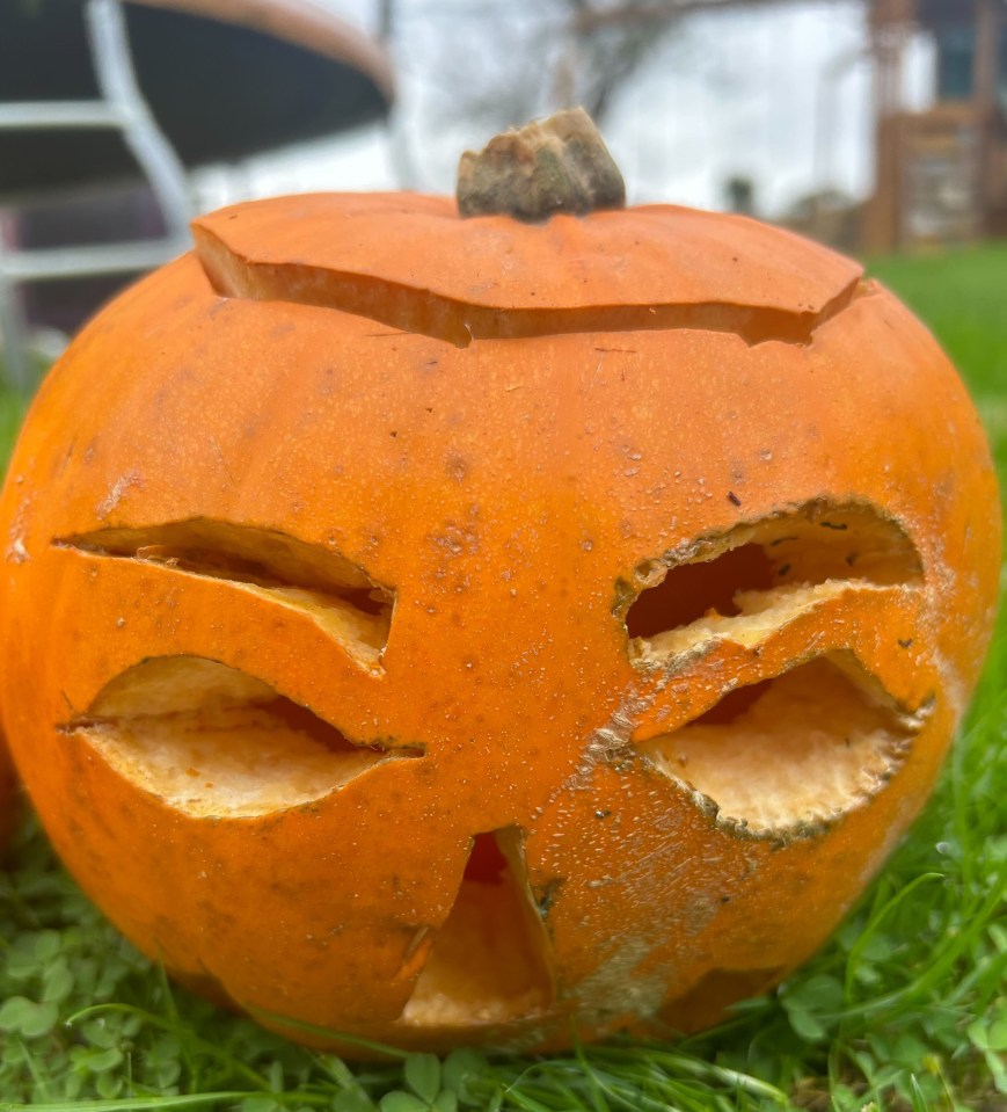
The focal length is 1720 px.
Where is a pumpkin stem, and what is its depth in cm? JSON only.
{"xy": [541, 172], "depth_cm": 45.2}
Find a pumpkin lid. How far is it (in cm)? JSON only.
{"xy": [523, 269], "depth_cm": 41.3}
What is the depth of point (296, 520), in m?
0.39
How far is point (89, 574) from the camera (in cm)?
41.8
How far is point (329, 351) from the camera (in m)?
0.41
